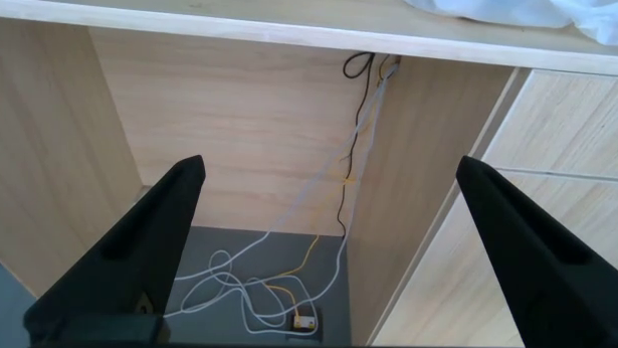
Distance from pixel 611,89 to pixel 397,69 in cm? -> 52.0
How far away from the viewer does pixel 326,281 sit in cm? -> 118.2
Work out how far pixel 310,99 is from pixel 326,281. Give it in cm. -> 63.6
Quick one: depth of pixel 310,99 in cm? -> 92.7
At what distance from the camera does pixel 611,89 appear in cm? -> 32.2
